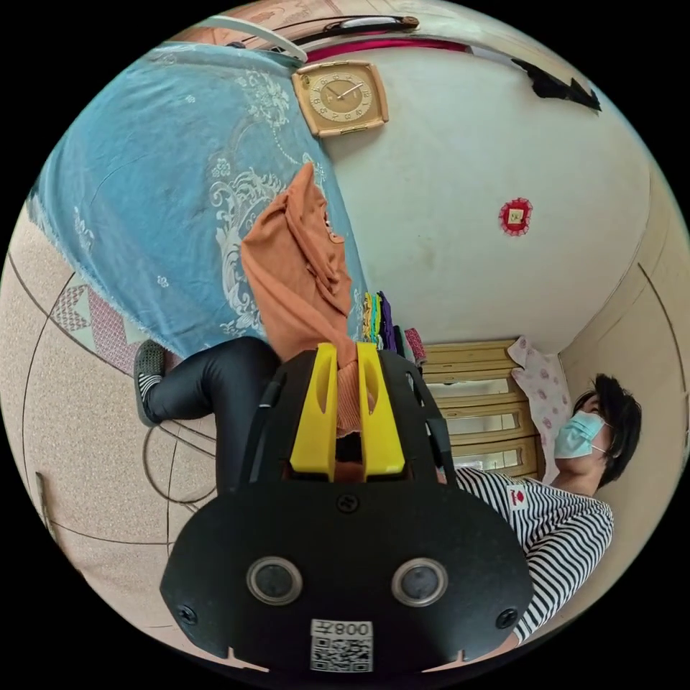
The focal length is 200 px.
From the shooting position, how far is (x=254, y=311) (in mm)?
393

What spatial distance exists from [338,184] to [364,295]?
0.920 meters

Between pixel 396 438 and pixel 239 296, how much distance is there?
390 millimetres

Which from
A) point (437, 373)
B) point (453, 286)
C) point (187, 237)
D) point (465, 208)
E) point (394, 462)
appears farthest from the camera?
point (437, 373)

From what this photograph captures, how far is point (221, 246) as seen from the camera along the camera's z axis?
296mm

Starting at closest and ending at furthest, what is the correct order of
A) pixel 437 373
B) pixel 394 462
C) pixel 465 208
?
pixel 394 462, pixel 465 208, pixel 437 373

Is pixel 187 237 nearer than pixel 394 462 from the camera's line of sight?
No

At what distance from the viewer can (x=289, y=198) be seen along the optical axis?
0.474 meters

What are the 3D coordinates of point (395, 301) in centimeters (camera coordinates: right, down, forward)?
(48.2, -51.5, 199.7)

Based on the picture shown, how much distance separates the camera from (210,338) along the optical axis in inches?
15.59

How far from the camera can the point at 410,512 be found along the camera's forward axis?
45mm

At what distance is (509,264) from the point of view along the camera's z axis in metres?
1.353

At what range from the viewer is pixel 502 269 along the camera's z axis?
1418 millimetres

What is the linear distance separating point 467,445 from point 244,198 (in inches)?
106.09

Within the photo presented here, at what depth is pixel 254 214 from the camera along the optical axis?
1.240ft

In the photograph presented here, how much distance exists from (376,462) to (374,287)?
1.923 metres

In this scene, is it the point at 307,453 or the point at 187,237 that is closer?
the point at 307,453

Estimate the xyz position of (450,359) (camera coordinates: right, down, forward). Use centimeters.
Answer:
(131.8, 9.7, 243.3)

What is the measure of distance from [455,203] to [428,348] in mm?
1845

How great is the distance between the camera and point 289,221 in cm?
49.0

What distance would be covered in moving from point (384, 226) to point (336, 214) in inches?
18.61

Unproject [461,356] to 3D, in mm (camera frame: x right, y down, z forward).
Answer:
(1470, 51, 2413)

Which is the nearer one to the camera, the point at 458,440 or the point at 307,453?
the point at 307,453
